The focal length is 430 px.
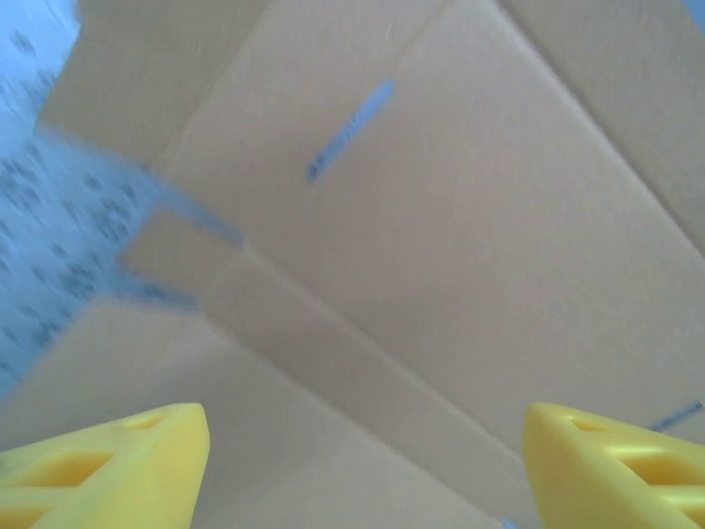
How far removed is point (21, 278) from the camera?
0.450 metres

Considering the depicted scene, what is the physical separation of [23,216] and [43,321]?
0.139m

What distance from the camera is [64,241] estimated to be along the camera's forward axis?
0.449m

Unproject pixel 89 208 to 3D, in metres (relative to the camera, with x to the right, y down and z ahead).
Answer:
(-0.277, -0.058, 0.442)

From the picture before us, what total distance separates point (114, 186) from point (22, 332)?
0.689 ft

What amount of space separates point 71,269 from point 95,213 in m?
0.076

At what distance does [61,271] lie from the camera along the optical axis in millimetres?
467

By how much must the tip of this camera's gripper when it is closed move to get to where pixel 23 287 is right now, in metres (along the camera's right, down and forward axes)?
(-0.359, -0.012, 0.364)

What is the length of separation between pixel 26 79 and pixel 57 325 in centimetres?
28.1

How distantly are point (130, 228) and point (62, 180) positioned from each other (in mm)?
83

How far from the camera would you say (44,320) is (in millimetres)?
491

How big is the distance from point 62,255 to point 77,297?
0.199 ft

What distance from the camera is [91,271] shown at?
1.591 feet

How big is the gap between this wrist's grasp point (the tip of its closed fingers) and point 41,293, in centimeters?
51.5

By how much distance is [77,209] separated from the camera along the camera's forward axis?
436mm

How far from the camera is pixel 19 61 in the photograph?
34.6 centimetres

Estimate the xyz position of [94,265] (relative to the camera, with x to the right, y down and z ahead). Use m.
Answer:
(-0.296, 0.000, 0.481)

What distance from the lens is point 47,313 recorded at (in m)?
0.488

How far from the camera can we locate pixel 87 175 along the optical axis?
422 mm

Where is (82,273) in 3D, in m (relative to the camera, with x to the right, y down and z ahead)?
(-0.309, 0.010, 0.480)
